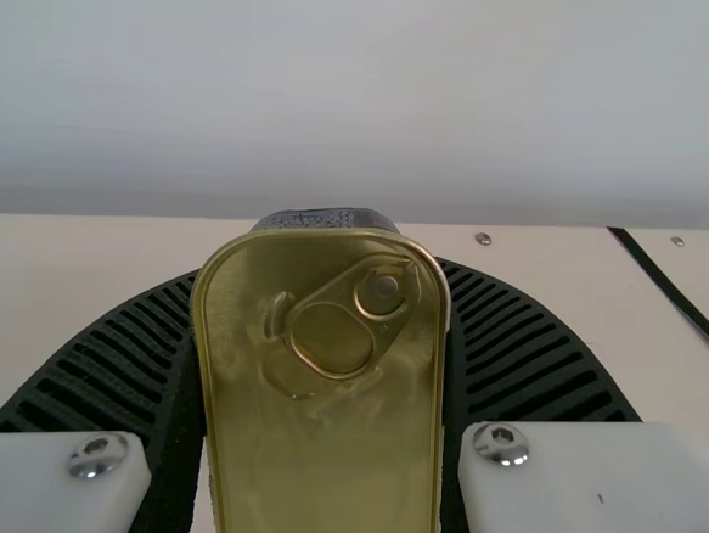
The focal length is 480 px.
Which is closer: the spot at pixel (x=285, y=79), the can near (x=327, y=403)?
The can near (x=327, y=403).
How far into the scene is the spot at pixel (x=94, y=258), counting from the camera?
0.285 meters.
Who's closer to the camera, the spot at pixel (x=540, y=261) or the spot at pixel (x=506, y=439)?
The spot at pixel (x=506, y=439).
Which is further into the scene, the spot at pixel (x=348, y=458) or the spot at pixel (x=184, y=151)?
The spot at pixel (x=184, y=151).
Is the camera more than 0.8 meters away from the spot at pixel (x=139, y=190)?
Nope.
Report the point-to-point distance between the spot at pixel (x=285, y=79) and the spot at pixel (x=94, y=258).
0.168 meters.
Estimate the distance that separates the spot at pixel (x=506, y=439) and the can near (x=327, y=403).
0.045 meters.
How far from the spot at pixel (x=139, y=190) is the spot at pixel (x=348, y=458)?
0.308 meters.
